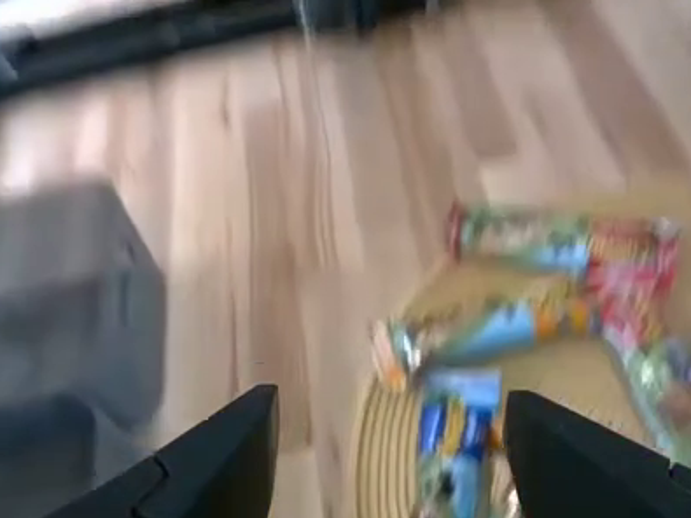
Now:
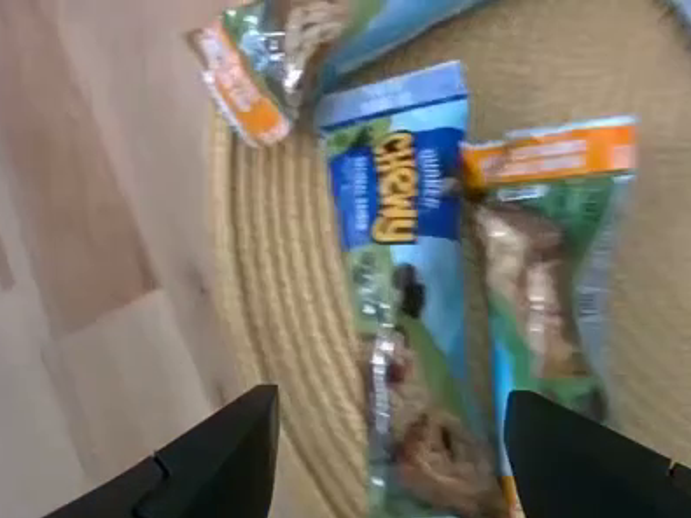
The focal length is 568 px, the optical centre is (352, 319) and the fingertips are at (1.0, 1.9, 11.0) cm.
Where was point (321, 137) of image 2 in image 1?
[422, 394]
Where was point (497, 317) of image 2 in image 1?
[489, 511]
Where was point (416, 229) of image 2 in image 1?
[457, 453]
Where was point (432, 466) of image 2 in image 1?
out of view
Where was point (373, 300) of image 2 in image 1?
[427, 483]
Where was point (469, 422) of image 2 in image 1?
out of view
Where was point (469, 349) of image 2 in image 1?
out of view
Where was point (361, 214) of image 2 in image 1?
[431, 438]
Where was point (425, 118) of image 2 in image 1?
[476, 399]
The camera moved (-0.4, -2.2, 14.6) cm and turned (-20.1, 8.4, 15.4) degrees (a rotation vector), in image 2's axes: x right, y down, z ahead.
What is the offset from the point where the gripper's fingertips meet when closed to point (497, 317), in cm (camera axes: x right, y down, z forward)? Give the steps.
In image 1: (489, 511)
Lens distortion: small
Corrected for the turn = (489, 511) rotated by (20.1, -8.4, -15.4) degrees = (416, 276)
Disparity in x = 416 - 497 = -81 px
Pixels from centre = 416 - 352 = 64 px
Depth = (focal length × move right - pixels from centre × move ahead) / disparity = (568 × (-0.4) - 64 × 14.6) / (-81) = (-227.2 - 934.4) / (-81) = -1161.6 / (-81) = 14.3 cm
Right of the camera = (x - centre x) × depth / focal length = (497 - 352) × 14.3 / 568 = 3.7 cm
Down from the camera = (y - centre y) × depth / focal length = (317 - 319) × 14.3 / 568 = -0.1 cm
From the fingertips = (right, down, depth) - fingertips = (3.7, -0.1, 14.3) - (1.0, 1.9, 11.0) = (2.7, -2.0, 3.3) cm
Would the fingertips close on that exact spot? no
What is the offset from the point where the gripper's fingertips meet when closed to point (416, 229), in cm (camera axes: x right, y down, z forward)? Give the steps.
In image 1: (457, 453)
Lens distortion: small
Corrected for the turn = (457, 453) rotated by (20.1, -8.4, -15.4) degrees = (376, 232)
Disparity in x = 376 - 416 = -40 px
Pixels from centre = 376 - 352 = 24 px
Depth = (focal length × move right - pixels from centre × move ahead) / disparity = (568 × (-0.4) - 24 × 14.6) / (-40) = (-227.2 - 350.4) / (-40) = -577.6 / (-40) = 14.4 cm
Right of the camera = (x - centre x) × depth / focal length = (416 - 352) × 14.4 / 568 = 1.6 cm
Down from the camera = (y - centre y) × depth / focal length = (229 - 319) × 14.4 / 568 = -2.3 cm
From the fingertips = (right, down, depth) - fingertips = (1.6, -2.3, 14.4) - (1.0, 1.9, 11.0) = (0.6, -4.2, 3.4) cm
Would the fingertips close on that exact spot? no
